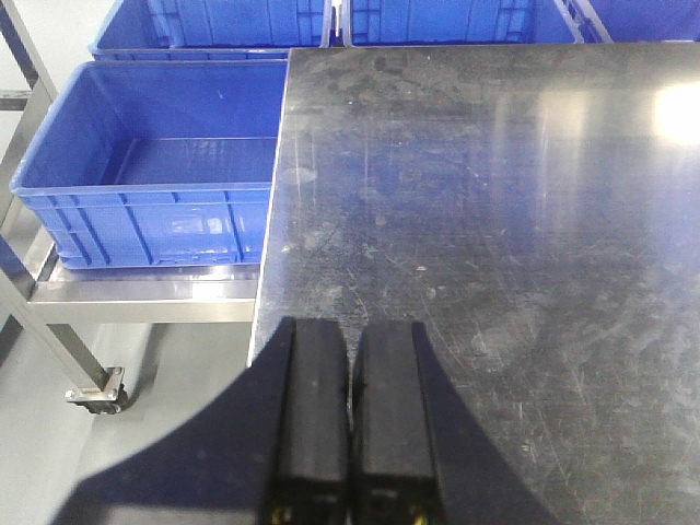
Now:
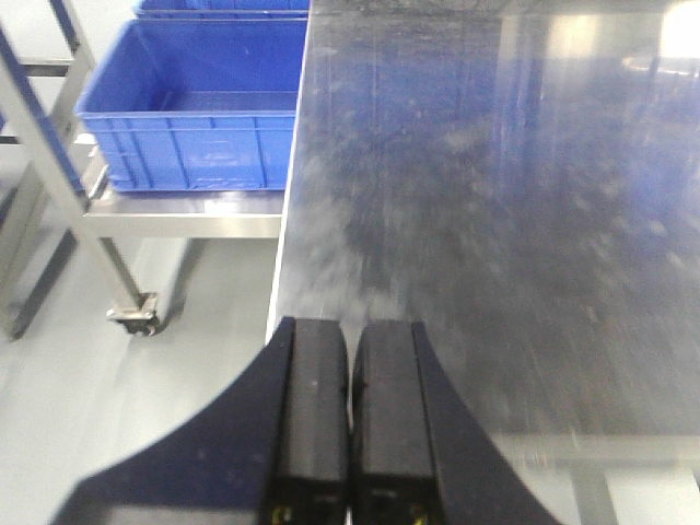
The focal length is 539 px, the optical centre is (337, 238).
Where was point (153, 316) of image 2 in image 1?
[119, 396]
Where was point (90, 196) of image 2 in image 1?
[36, 276]
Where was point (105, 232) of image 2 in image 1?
[55, 319]
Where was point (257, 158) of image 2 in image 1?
[230, 229]
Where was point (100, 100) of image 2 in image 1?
[45, 164]
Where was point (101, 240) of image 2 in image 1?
[51, 325]
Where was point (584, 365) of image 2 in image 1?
out of view
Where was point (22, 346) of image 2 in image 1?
out of view
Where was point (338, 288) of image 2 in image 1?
out of view
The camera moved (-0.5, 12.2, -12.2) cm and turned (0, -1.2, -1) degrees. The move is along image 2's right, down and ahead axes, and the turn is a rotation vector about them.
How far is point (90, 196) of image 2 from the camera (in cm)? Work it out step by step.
Same point in image 1: (36, 276)
Lens distortion: small
Corrected for the turn = (36, 276) rotated by (0, 1.2, 1) degrees = (50, 270)
Shift in y = 270 - 196 = 74 px
Pixels from centre = 270 - 238 = 32 px
Depth = (focal length * move down - pixels from centre * move ahead) / shift = (539 * 12.2 - 32 * (-12.2)) / 74 = (6575.8 - (-390.4)) / 74 = 6966.2 / 74 = 94.1 cm
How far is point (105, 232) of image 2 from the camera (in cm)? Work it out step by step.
Same point in image 1: (55, 319)
Lens distortion: small
Corrected for the turn = (55, 319) rotated by (0, 1.2, 1) degrees = (68, 313)
Shift in y = 313 - 232 = 81 px
Pixels from centre = 313 - 238 = 75 px
Depth = (focal length * move down - pixels from centre * move ahead) / shift = (539 * 12.2 - 75 * (-12.2)) / 81 = (6575.8 - (-915)) / 81 = 7490.8 / 81 = 92.5 cm
